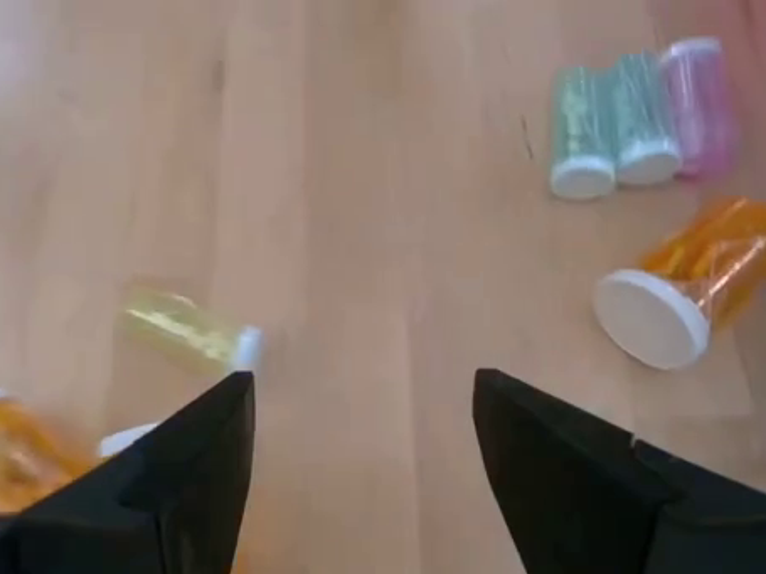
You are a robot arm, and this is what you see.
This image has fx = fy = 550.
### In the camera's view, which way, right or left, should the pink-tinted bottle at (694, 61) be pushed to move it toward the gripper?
Left

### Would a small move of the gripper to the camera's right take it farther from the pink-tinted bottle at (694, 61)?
No

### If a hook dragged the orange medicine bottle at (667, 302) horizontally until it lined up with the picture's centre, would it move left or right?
Left

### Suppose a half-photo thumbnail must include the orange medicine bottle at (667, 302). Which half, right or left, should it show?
Right

